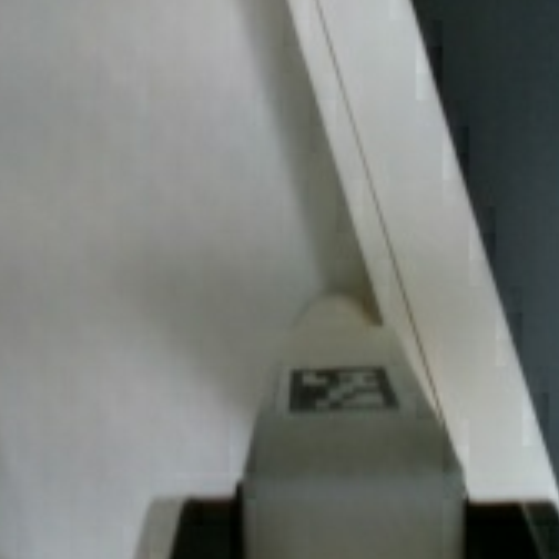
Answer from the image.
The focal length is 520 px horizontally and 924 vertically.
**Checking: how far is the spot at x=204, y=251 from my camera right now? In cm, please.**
16.4

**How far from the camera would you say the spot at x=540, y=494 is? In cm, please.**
13.0

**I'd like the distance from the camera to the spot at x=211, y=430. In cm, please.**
16.7

